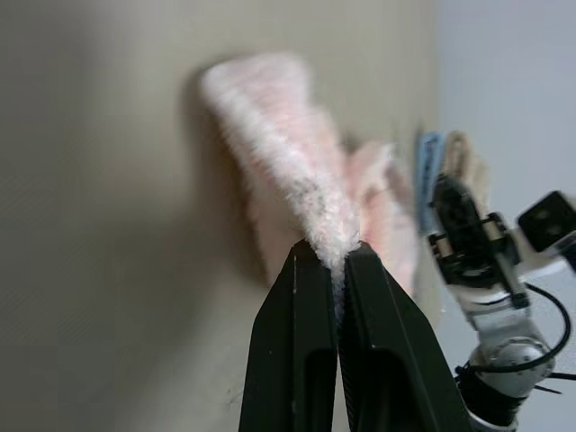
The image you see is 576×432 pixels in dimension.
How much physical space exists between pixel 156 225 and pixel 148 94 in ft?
0.126

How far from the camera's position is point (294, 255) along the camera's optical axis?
0.077 meters

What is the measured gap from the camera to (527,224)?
28.3 centimetres

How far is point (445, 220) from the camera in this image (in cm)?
30.8

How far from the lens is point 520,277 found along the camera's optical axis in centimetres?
28.6

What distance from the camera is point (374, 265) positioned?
7.5cm

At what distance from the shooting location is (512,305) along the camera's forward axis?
299 millimetres

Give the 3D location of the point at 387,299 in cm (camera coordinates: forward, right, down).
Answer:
(6.9, 1.9, 1.6)

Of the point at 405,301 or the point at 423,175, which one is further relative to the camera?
the point at 423,175

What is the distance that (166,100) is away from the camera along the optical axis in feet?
0.349

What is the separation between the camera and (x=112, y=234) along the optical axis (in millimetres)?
92

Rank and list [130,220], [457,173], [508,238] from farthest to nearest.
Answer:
[457,173] > [508,238] > [130,220]

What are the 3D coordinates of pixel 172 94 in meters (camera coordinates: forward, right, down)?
(0.108, -0.035, -0.038)

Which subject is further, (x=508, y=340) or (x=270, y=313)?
(x=508, y=340)

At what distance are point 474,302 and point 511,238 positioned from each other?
0.207 feet

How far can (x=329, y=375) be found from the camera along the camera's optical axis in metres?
0.061

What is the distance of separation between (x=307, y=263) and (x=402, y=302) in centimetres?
2.1

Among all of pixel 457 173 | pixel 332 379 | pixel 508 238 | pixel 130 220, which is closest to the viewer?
pixel 332 379

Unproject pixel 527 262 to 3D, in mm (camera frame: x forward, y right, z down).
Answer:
(281, 193, 36)

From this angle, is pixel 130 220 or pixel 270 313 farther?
pixel 130 220

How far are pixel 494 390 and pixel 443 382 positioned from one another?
368 millimetres

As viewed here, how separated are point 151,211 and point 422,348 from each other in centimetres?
7.9
